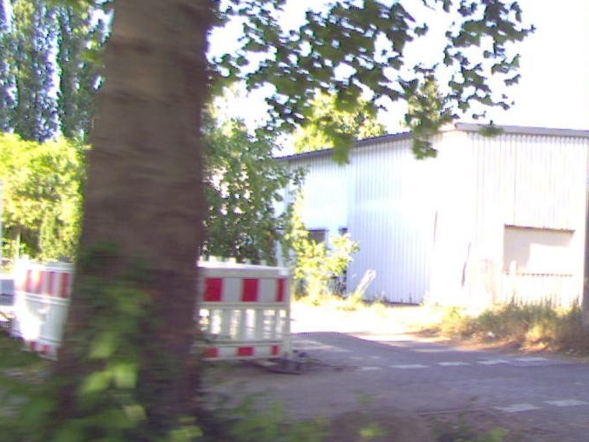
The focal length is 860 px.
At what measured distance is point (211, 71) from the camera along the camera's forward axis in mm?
4410

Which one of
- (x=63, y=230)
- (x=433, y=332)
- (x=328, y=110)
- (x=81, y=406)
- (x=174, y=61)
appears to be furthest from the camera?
(x=63, y=230)

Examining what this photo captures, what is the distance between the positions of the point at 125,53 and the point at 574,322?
10.5m

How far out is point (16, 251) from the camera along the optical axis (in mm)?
39694

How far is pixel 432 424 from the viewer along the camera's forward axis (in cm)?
708

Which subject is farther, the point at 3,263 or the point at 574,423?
the point at 3,263

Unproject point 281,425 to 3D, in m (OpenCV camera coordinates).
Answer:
(-0.08, 1.42, 6.26)

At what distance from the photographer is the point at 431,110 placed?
8.71 m

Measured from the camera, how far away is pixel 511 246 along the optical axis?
23.8 meters

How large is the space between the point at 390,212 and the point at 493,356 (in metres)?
13.8

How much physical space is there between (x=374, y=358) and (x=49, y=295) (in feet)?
13.8

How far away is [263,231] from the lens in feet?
73.0

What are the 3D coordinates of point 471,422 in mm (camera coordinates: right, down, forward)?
(1536, 1673, 7260)

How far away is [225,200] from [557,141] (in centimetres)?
977

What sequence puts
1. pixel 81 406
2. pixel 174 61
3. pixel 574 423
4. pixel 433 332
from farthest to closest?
pixel 433 332 > pixel 574 423 > pixel 174 61 > pixel 81 406

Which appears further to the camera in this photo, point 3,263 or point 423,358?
point 3,263

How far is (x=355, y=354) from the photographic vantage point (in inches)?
463

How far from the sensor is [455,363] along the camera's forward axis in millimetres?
11025

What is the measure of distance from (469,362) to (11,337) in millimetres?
8439

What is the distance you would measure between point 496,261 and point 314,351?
12.7 meters

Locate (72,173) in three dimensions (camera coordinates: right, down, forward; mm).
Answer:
(-7006, -1399, 30117)

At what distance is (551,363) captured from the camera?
11454 mm

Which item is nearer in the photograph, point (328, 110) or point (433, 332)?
point (328, 110)
